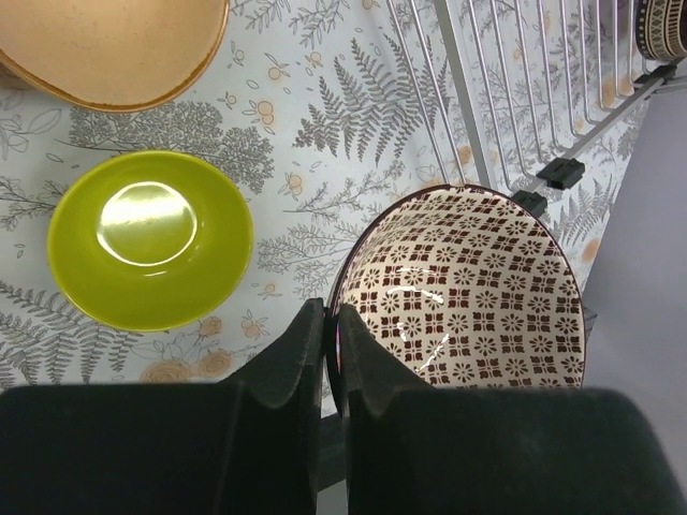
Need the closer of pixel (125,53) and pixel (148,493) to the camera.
pixel (148,493)
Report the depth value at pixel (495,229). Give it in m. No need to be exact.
0.18m
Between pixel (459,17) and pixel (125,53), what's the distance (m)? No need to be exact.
0.27m
